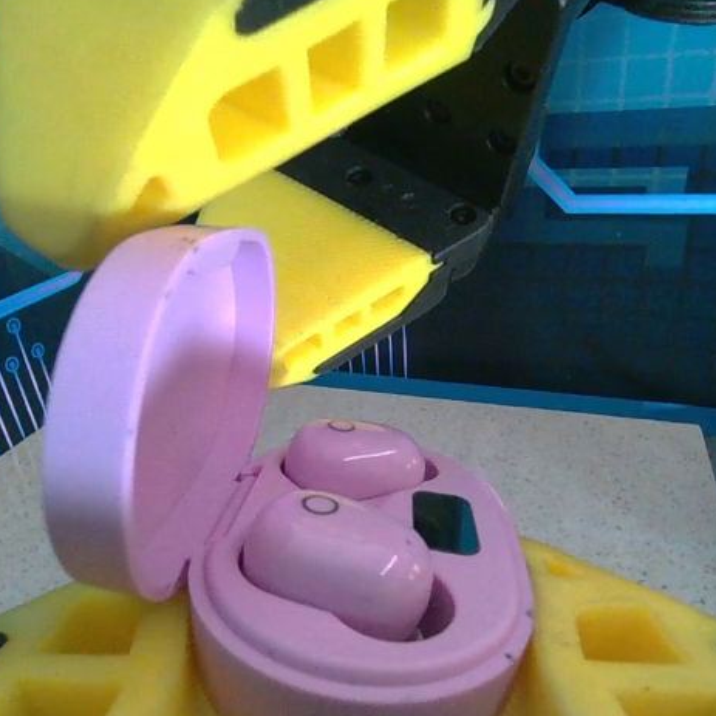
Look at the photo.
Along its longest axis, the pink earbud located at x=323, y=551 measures 1.9 cm.
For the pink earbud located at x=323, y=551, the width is 1.1 cm.
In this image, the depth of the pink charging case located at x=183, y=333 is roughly 7.8 cm.
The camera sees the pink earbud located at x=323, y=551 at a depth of 5.7 cm.
